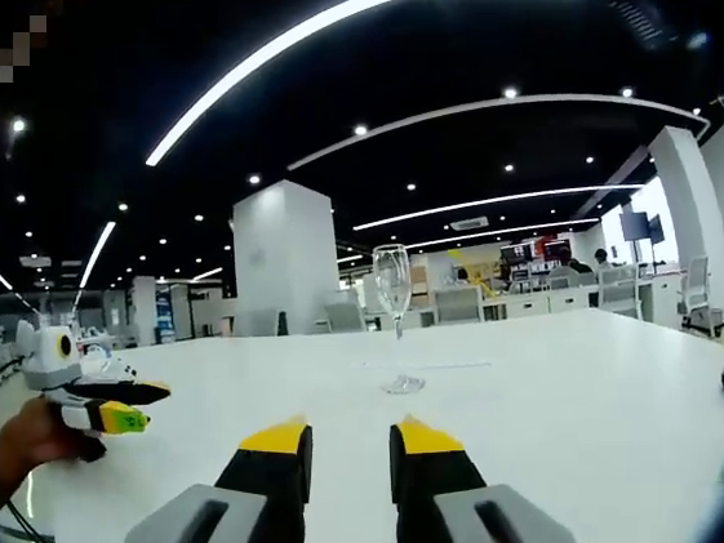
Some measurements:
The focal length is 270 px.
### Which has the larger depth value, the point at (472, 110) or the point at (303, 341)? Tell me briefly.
The point at (472, 110) is further.

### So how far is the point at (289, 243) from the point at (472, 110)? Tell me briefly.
Around 254 centimetres, point to point.

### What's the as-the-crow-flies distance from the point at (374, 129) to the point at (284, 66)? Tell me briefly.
Roughly 127 centimetres in a straight line.

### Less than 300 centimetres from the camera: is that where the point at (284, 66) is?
Yes

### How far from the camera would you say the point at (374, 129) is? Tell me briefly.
Close to 274 centimetres.

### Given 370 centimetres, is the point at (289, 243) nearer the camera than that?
Yes

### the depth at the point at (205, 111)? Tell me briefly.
I'd estimate 175 centimetres.

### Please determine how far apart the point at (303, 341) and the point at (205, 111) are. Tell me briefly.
Just about 210 centimetres.

